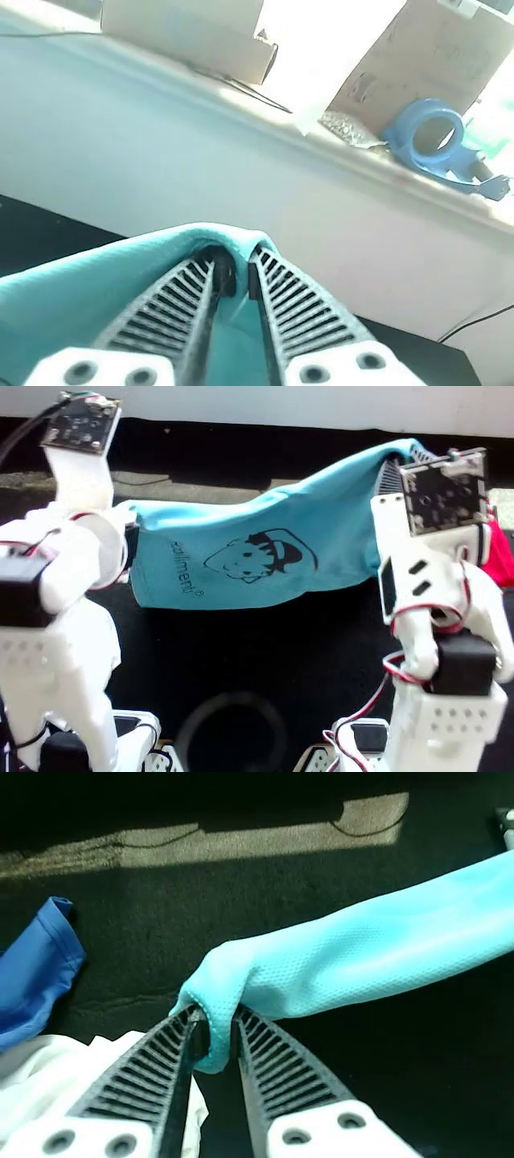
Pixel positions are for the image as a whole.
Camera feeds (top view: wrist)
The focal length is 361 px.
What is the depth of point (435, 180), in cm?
49.4
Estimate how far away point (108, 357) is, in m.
0.07
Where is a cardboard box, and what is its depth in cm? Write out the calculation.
Location: (450, 60)
Edges: (381, 36), (471, 105)
Size in the image = sqrt((471 - 381)**2 + (105 - 36)**2) = 113 px
Physical size ~ 16.5 cm
Distance from the camera = focal length * physical size / size in the image = 361 * 16.5 / 113 = 52.7 cm
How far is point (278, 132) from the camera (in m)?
0.46
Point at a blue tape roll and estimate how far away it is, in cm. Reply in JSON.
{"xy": [426, 144], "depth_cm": 54.6}
